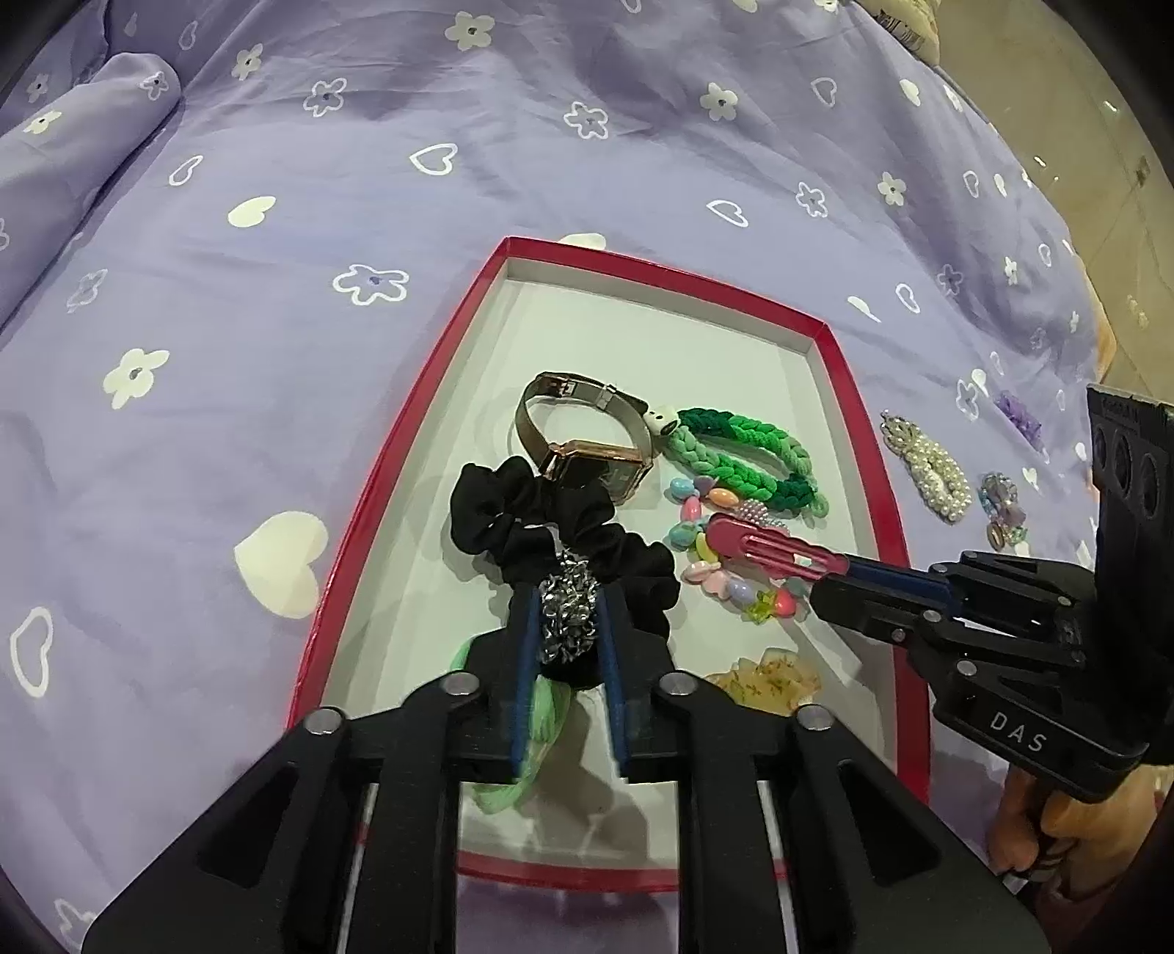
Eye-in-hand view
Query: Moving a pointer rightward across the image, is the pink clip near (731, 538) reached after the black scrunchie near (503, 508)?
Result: yes
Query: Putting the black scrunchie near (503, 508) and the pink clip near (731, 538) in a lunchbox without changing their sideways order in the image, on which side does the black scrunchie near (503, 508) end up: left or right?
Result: left
